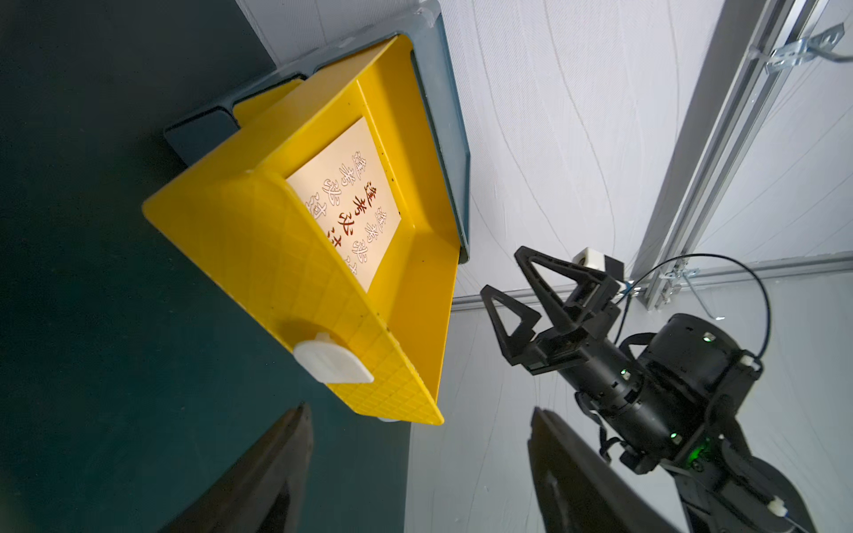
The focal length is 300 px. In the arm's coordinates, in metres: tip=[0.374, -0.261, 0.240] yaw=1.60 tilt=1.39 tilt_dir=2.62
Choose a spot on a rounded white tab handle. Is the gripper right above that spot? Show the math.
Rounded white tab handle: at (332, 362)
Where the gripper would land: (21, 435)
Gap right in the image ≈ 0.020 m
Gap up in the image ≈ 0.026 m
Image right, in the arm's axes = (cos(yaw), sin(yaw)) = (cos(1.60), sin(1.60)) = (-0.029, 1.000)
Image up, in the arm's axes = (-sin(yaw), cos(yaw)) = (-1.000, -0.029)
Move = gap right × image right + gap up × image up = 0.020 × (-0.029, 1.000) + 0.026 × (-1.000, -0.029) = (-0.027, 0.019) m
Target = tip + move = (0.374, -0.261) + (-0.027, 0.019) = (0.347, -0.242) m
Distance to move = √((-0.027)² + 0.019²) = 0.033 m
Lined up (within 0.02 m)? 0.033 ≥ 0.02, so no
